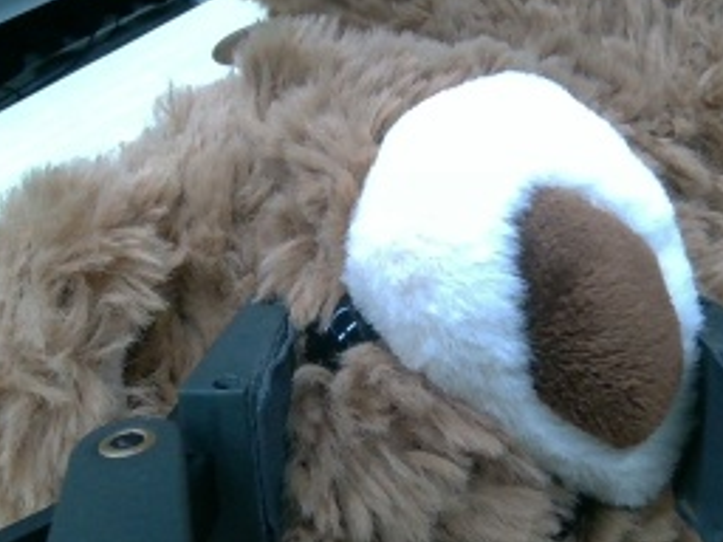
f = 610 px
Operator: How wide does the brown nose at column 602, row 323 measure? No need to be exact.
Robot: 0.02 m
Operator: The brown nose at column 602, row 323: how long? No need to be exact.
Robot: 0.03 m
Operator: What's the as-the-crow-flies distance from the teddy bear at column 506, row 153 to the brown nose at column 602, row 323? No need to be exact.
Robot: 0.03 m
